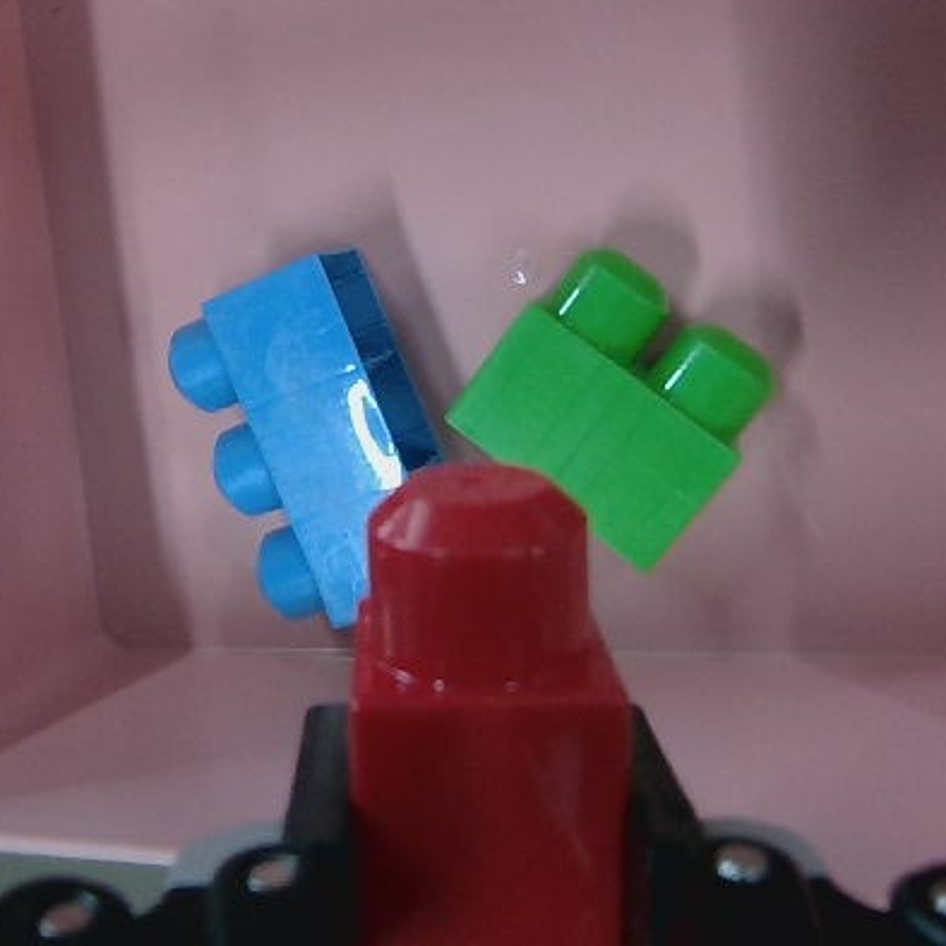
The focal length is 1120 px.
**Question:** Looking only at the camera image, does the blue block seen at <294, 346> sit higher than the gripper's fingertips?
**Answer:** yes

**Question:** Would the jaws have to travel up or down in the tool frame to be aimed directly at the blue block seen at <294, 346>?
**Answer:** up

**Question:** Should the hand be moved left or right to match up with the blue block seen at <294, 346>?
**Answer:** left

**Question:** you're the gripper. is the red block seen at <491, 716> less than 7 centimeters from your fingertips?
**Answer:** yes

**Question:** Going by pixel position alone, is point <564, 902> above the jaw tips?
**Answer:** no

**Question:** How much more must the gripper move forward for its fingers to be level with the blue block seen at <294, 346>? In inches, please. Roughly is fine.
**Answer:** around 6 inches

